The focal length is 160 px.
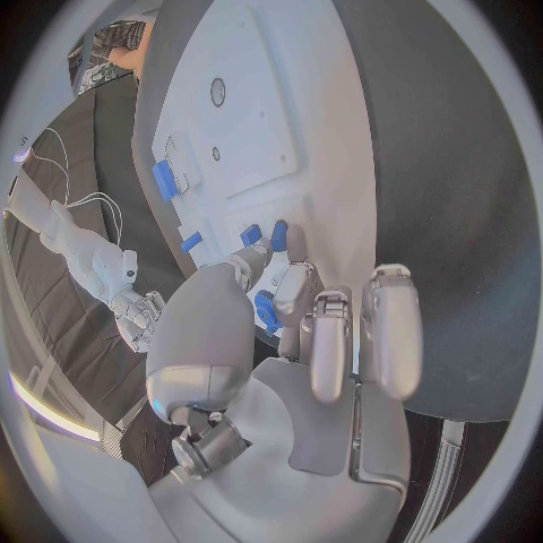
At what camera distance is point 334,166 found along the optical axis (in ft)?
0.296

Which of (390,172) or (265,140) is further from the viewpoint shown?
(265,140)

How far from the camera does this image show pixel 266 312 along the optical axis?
0.226 meters

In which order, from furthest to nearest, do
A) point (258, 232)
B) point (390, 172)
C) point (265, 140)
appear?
point (258, 232) > point (265, 140) > point (390, 172)

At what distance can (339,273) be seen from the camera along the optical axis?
0.433 ft

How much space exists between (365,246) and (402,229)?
0.030 m

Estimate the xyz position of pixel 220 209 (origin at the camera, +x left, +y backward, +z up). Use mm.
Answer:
(74, -195, 70)

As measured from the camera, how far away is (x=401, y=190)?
0.075 meters

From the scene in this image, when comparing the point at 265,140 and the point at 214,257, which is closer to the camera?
the point at 265,140

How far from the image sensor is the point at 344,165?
86 mm

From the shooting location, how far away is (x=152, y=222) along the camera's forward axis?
828 millimetres

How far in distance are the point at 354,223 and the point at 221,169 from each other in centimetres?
13.8

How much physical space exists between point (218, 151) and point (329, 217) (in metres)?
0.122

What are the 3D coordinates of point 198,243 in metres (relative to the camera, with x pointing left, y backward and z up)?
(0.149, -0.278, 0.047)

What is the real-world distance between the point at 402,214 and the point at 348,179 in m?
0.043

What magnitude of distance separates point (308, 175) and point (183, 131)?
0.178 m

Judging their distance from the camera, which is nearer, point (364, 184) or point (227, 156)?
point (364, 184)

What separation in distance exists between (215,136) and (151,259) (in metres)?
1.109

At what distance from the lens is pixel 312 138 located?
8.8 cm

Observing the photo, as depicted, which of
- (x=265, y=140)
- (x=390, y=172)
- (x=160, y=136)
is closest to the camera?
(x=390, y=172)

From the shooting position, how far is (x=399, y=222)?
8.5cm

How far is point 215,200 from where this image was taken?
0.190 m

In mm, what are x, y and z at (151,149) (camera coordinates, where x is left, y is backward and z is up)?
(312, -264, 251)
